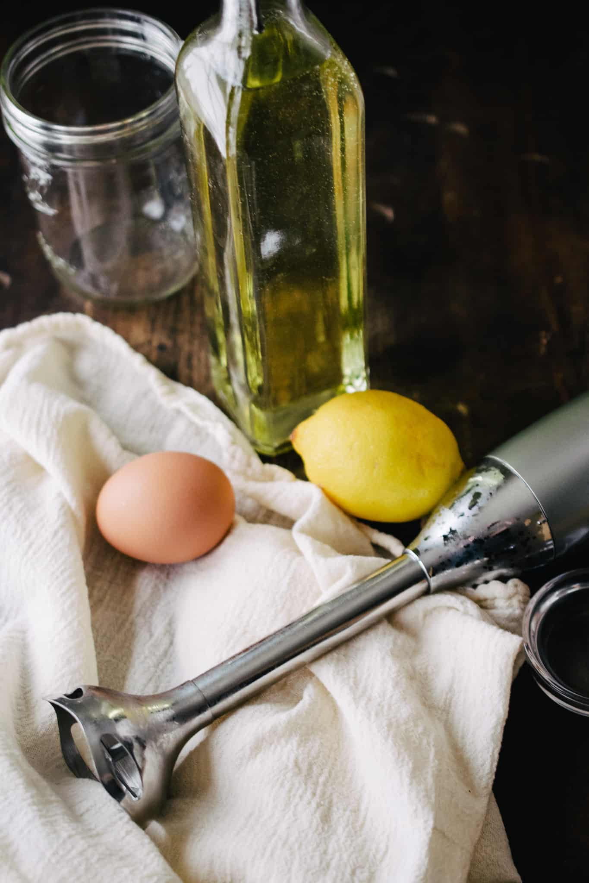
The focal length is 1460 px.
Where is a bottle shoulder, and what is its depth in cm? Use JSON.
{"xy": [259, 54], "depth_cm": 57.7}
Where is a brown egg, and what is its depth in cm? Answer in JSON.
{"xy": [165, 507], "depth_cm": 60.6}
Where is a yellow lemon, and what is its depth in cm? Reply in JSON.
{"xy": [379, 455], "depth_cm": 61.6}
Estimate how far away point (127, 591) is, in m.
0.631
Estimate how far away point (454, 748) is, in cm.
56.6
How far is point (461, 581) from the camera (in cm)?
60.5
